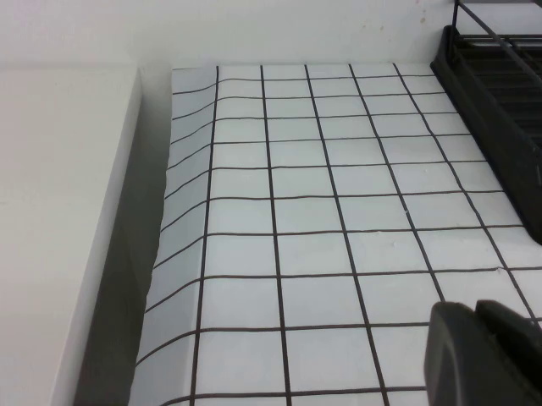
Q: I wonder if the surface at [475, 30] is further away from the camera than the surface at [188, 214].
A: Yep.
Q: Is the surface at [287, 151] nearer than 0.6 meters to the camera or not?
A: Yep.
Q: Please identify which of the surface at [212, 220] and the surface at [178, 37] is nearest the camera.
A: The surface at [212, 220].
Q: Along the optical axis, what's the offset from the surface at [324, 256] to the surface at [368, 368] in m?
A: About -0.065 meters.
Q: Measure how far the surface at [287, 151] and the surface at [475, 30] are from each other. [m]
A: About 0.268 meters.
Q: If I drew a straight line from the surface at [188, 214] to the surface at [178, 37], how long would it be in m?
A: About 0.239 meters.
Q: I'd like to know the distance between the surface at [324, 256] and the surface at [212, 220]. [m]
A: About 0.093 meters.
